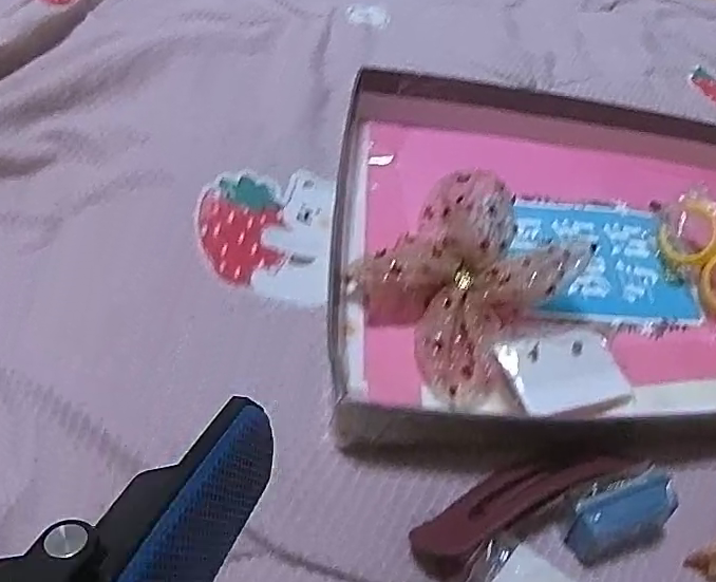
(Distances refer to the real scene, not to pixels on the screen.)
Point [15, 320] lies at a distance from point [204, 489] of about 23.7cm.
In this image, the depth of point [236, 466] is roughly 10.8cm.
Looking through the camera, point [15, 320] is about 28.5cm away.
Depth-wise, point [527, 142] exceeds point [339, 505] by 15.5cm.
